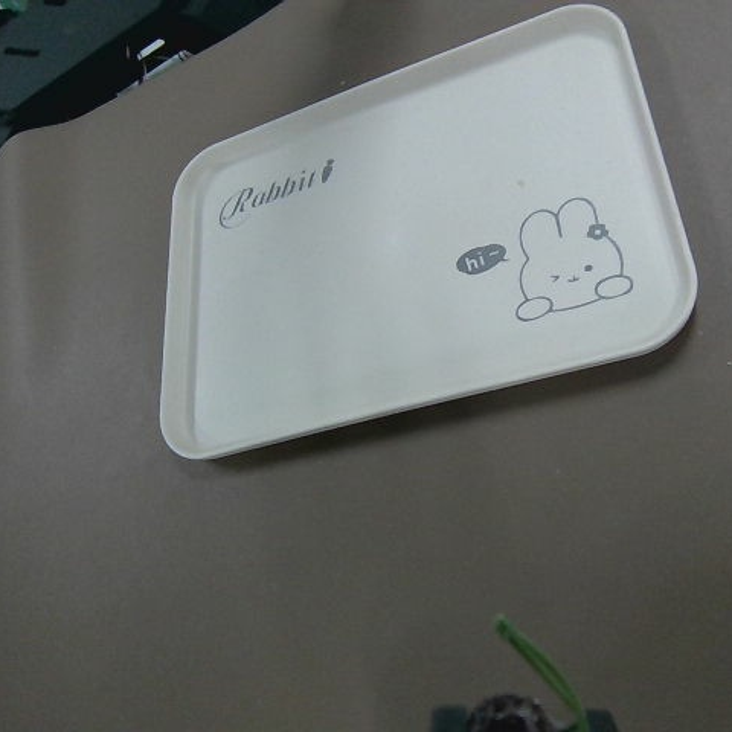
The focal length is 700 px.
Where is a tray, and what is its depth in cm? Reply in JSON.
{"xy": [456, 227], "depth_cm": 39.4}
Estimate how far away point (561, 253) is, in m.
0.364
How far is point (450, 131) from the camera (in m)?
0.419
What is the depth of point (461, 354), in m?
0.365
